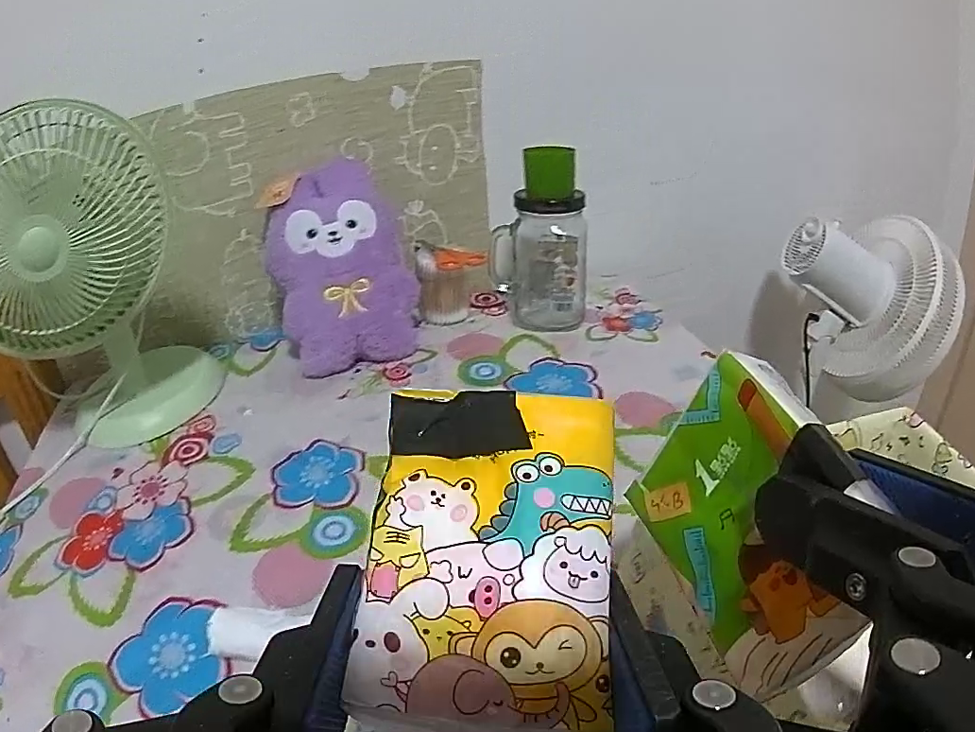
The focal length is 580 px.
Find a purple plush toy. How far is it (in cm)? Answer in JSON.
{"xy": [341, 274], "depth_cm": 52.4}
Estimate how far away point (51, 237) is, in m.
0.33
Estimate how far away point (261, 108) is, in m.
0.52
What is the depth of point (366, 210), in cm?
54.6
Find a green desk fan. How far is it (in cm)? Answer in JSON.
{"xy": [47, 215], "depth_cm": 32.0}
